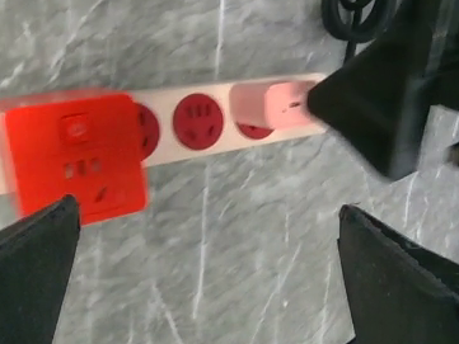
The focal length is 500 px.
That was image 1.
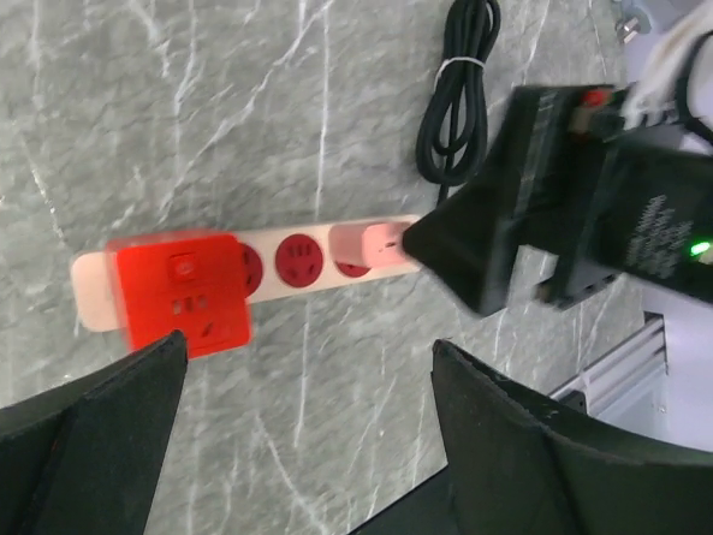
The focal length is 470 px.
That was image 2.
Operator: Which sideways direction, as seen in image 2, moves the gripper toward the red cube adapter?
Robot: left
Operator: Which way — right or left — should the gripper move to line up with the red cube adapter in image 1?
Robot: left
